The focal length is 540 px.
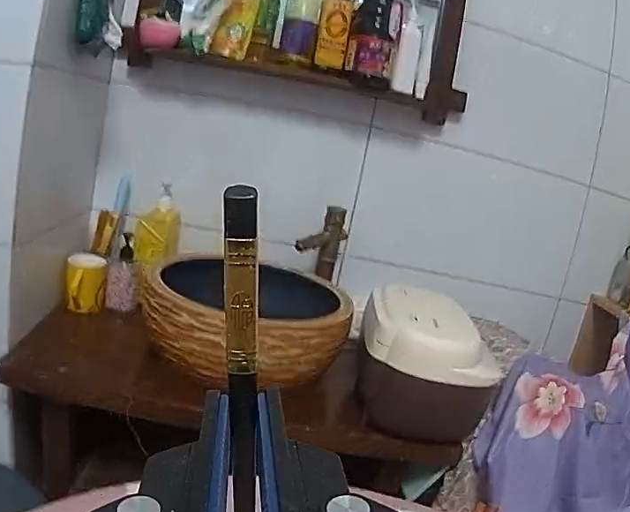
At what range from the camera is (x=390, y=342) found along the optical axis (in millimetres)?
822

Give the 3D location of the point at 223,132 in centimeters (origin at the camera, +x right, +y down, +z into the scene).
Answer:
(-20.0, -27.6, 117.7)

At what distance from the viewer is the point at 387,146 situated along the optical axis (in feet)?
3.977

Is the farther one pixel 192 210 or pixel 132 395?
pixel 192 210

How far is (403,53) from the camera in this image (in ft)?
3.558

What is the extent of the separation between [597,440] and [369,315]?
0.502m

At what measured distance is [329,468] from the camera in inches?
3.56

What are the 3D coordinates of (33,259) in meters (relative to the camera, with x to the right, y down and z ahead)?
(-0.510, 0.006, 0.894)

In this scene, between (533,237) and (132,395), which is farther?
(533,237)

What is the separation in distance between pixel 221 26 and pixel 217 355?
668 millimetres

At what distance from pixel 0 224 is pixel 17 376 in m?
0.254

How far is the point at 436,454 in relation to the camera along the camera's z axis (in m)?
0.853

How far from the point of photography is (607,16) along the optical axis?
1.172 m

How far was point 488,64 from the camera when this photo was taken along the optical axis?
3.887 ft

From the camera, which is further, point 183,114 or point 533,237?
point 533,237

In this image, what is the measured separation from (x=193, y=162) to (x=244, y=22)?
1.104 feet

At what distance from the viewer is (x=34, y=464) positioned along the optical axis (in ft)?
3.088

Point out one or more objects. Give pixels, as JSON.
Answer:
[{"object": "gold band", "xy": [240, 311]}]
